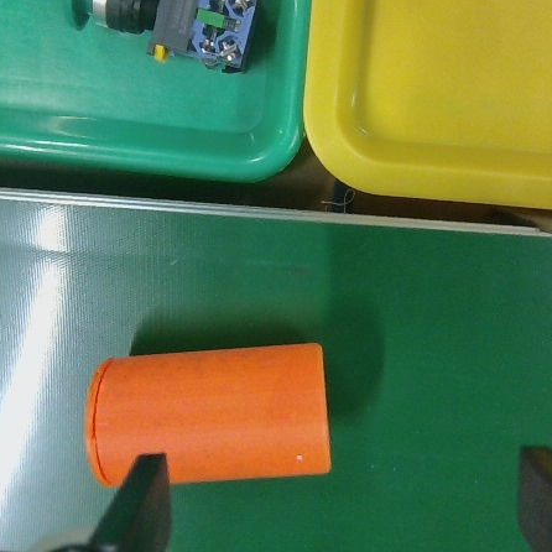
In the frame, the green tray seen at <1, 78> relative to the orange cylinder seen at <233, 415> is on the left.
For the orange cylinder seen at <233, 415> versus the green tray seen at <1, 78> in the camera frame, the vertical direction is down.
